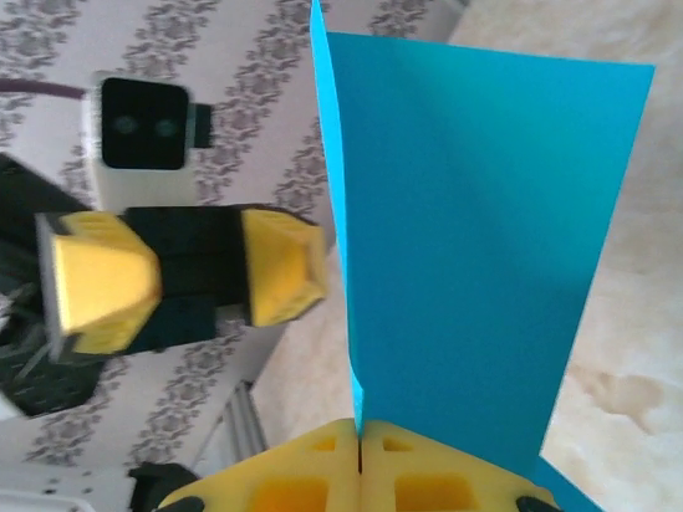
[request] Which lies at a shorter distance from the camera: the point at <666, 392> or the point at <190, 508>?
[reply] the point at <190, 508>
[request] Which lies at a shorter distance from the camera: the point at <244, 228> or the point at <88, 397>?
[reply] the point at <244, 228>
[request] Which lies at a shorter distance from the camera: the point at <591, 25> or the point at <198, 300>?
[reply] the point at <198, 300>
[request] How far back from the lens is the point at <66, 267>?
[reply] 16.6 centimeters
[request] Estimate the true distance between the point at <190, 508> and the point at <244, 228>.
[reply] 19.0 centimeters
